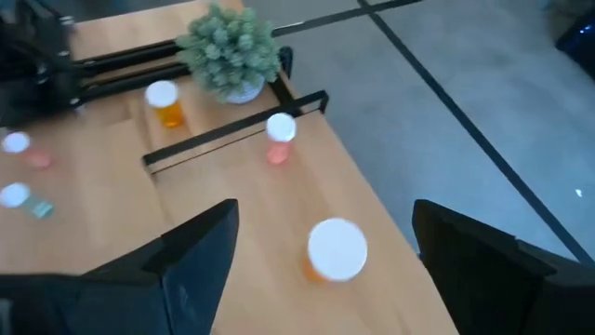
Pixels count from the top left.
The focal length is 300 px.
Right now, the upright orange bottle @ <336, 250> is 13 centimeters from the gripper tips.
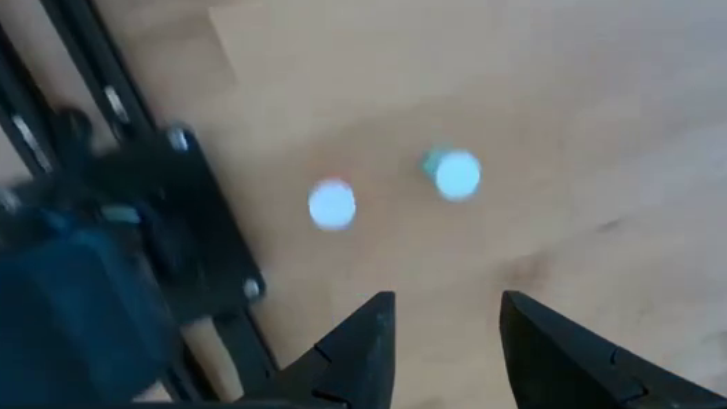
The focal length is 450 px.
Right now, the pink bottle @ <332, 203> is 16 centimeters from the gripper tips.
